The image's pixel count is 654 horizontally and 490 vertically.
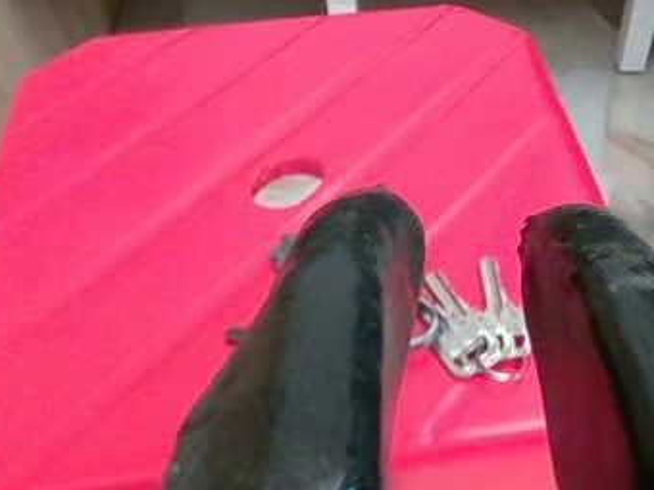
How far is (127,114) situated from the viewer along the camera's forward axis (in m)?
0.379

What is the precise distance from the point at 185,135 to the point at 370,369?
312 millimetres

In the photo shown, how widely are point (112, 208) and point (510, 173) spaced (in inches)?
6.48

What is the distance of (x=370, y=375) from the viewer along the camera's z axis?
0.062 m

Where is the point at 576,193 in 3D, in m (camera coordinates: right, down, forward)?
(0.102, -0.021, 0.308)

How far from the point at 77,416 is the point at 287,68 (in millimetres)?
199

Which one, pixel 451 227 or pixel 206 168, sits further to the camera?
pixel 206 168

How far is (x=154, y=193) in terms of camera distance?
1.105 ft

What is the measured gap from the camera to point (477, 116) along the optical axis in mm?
350

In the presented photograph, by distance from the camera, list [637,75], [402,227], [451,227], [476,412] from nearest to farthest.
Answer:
[402,227] < [476,412] < [451,227] < [637,75]

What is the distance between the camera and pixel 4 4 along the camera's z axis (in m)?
0.927

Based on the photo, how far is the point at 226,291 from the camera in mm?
293

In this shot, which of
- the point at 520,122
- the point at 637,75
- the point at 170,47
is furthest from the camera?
the point at 637,75

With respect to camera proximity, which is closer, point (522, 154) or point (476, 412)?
point (476, 412)

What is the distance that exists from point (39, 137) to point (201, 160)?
0.082 meters

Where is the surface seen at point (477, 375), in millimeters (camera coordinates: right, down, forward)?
(50, 44, 254)

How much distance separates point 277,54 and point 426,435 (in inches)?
8.87

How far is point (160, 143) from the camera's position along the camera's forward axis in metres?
0.361

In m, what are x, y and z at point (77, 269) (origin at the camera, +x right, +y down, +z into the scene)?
(-0.093, 0.010, 0.310)

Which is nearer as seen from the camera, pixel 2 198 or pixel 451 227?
pixel 451 227

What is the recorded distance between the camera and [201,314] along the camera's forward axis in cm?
28.8

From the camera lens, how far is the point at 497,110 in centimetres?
35.1

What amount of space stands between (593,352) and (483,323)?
200mm
